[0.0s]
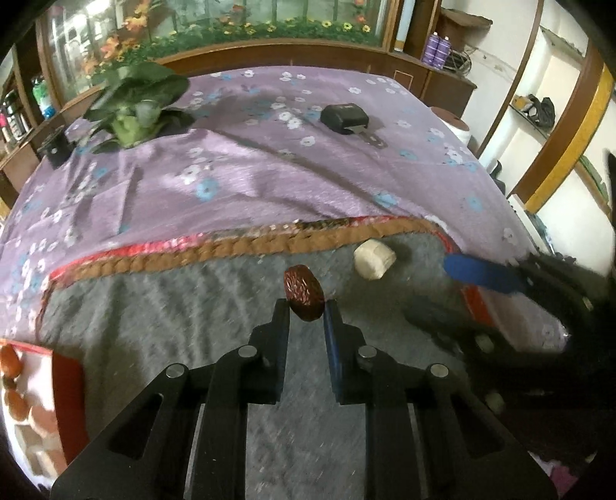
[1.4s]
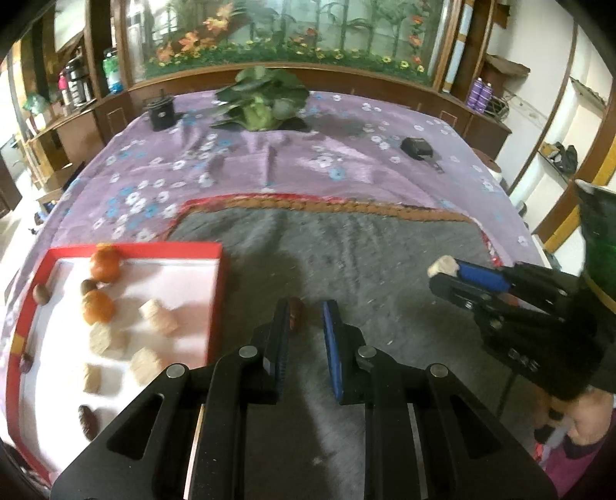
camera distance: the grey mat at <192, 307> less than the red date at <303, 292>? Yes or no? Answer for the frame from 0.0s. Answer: no
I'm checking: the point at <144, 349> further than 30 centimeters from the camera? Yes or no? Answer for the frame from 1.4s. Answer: no
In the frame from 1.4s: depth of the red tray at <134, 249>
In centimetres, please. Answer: 17.8 centimeters
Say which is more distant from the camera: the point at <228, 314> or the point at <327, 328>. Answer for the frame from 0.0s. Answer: the point at <228, 314>
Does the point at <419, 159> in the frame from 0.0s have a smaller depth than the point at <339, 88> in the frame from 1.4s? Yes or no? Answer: yes
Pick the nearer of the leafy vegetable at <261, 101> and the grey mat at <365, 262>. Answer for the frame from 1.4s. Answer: the grey mat
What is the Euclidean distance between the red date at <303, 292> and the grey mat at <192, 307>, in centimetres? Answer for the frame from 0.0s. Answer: 7.8 centimeters
